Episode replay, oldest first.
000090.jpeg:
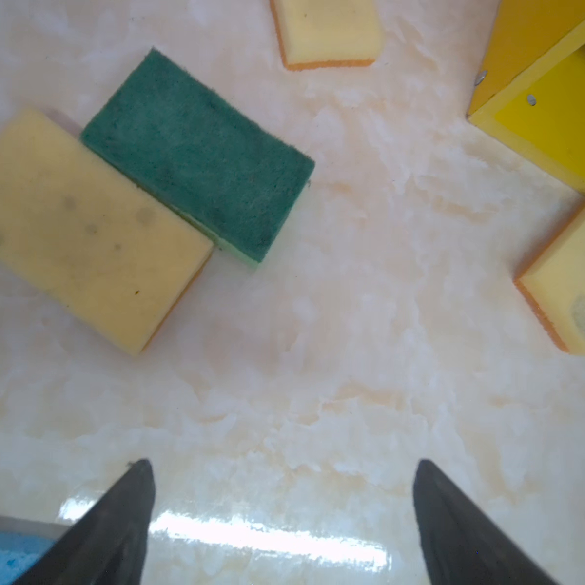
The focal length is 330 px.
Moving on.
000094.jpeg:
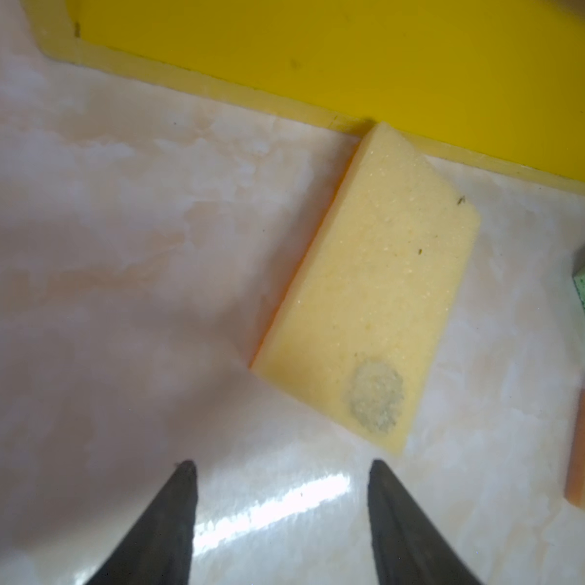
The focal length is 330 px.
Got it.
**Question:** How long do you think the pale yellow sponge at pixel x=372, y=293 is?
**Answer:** 11.1 cm

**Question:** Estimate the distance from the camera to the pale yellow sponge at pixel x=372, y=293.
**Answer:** 13.2 cm

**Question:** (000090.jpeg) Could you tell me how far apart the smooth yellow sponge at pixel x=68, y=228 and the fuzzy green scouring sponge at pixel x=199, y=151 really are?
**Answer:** 7.9 cm

